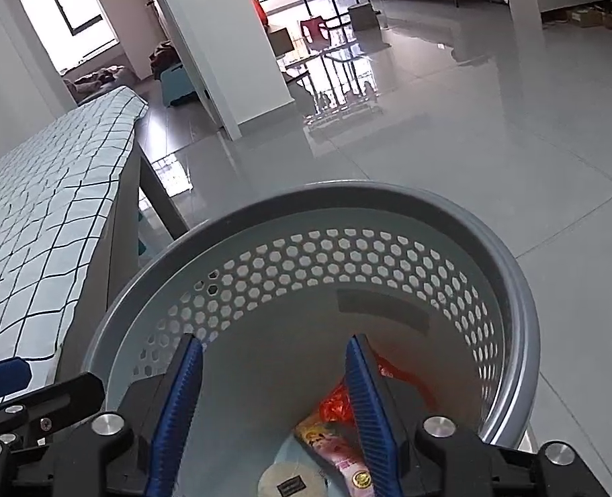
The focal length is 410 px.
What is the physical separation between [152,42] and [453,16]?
4.170 metres

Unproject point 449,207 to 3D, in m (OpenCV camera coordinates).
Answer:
(0.089, -0.025, 0.244)

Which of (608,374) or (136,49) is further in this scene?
(136,49)

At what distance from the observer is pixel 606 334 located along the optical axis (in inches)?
32.06

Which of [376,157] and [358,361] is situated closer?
[358,361]

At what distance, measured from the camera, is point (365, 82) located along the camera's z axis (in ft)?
8.146

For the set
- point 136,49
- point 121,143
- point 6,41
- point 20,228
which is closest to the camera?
point 20,228

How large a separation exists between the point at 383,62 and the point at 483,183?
1.722 metres

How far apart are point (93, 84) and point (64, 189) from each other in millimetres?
3911

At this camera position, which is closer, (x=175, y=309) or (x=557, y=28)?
(x=175, y=309)

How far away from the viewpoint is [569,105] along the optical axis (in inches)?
63.56

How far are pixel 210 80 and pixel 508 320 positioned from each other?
2309mm

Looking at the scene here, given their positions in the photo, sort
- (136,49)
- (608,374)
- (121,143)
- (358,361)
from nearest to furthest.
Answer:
(358,361)
(121,143)
(608,374)
(136,49)

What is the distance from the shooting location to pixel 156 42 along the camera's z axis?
16.999 ft

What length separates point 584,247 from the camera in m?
1.032

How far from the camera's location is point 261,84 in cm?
229.5

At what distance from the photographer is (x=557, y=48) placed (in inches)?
85.76

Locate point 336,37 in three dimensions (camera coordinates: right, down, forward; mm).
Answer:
(327, -2060, 3680)

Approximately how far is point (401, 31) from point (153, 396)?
3.872 meters

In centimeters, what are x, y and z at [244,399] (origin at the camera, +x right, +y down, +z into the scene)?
(-5.5, 13.9, 35.9)

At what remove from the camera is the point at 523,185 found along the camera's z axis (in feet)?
4.329

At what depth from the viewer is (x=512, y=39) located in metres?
2.472

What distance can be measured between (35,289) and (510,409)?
332mm
